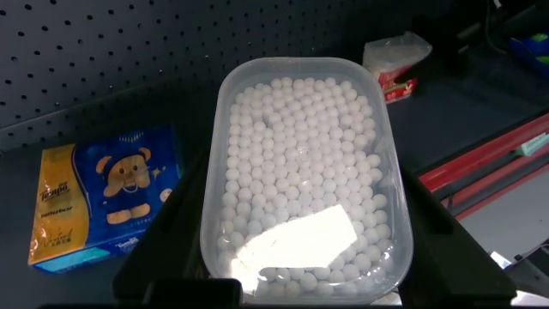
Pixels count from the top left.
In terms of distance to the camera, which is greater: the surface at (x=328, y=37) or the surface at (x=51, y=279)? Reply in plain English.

The surface at (x=328, y=37), by depth.

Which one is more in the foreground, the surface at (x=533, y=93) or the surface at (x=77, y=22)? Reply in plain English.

Should be the surface at (x=77, y=22).

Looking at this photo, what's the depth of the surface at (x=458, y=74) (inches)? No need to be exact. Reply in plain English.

The camera is 20 inches from the surface at (x=458, y=74).

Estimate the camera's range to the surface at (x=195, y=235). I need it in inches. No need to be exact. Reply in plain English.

Close to 3 inches.

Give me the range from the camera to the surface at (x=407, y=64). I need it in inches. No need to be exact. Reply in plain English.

That's 16 inches.

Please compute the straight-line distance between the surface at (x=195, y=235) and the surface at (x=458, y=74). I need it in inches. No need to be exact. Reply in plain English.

Approximately 23 inches.

